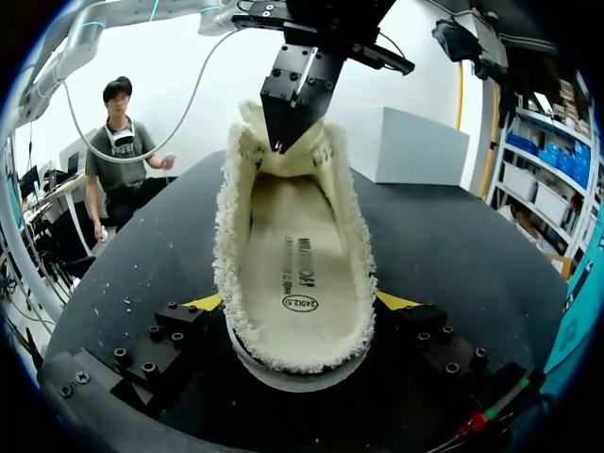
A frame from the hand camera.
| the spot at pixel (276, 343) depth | 7 cm |
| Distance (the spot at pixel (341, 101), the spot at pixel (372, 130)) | 115 cm |
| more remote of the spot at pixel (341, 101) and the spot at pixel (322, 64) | the spot at pixel (341, 101) |
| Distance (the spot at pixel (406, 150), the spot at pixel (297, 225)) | 29 cm |
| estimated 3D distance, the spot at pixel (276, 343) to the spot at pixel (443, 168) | 47 cm |
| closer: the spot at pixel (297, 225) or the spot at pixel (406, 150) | the spot at pixel (297, 225) |
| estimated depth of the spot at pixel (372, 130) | 32 cm |
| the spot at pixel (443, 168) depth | 36 cm |
